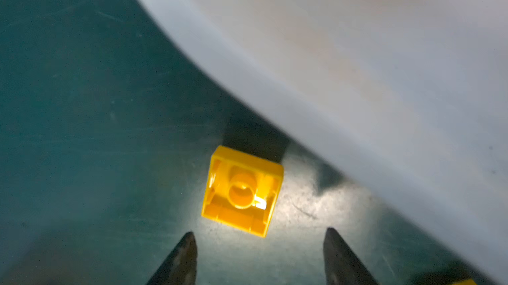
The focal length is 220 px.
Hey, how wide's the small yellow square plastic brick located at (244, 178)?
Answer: 3.2 cm
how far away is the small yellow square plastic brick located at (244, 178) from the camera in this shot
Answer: 9.7 cm
